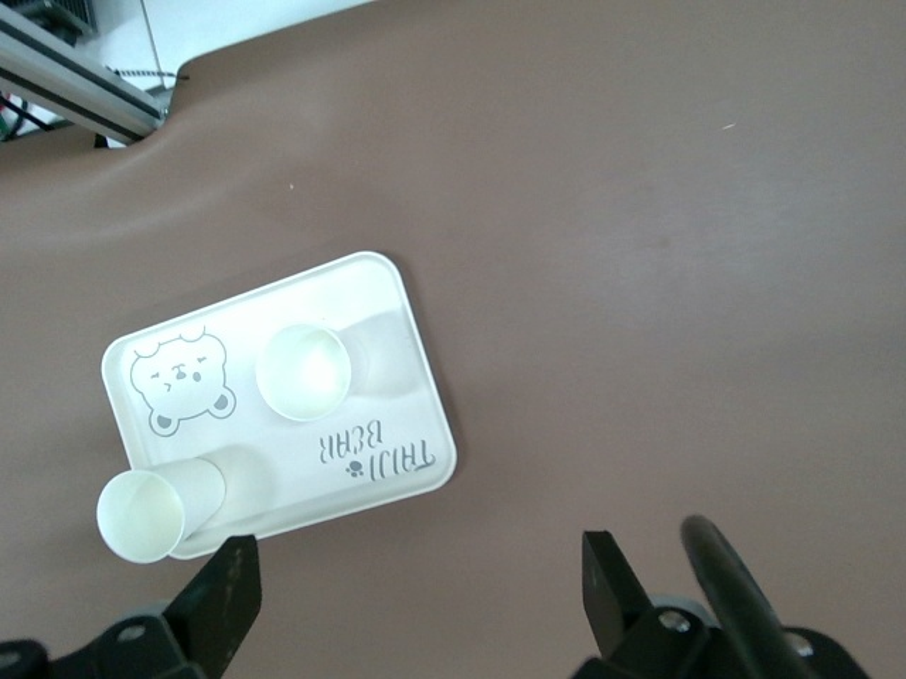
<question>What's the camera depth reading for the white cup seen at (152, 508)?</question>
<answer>approximately 439 mm</answer>
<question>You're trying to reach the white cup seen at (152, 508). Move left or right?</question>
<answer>left</answer>
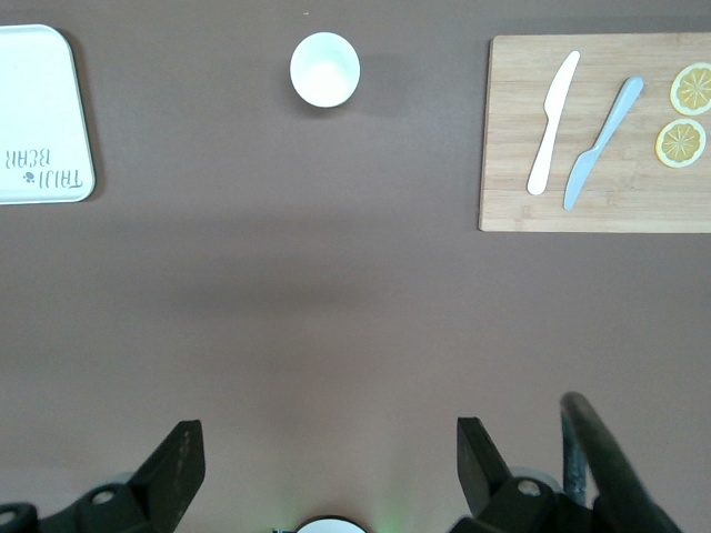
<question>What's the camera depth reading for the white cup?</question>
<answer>approximately 489 mm</answer>
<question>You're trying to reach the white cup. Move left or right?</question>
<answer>left</answer>
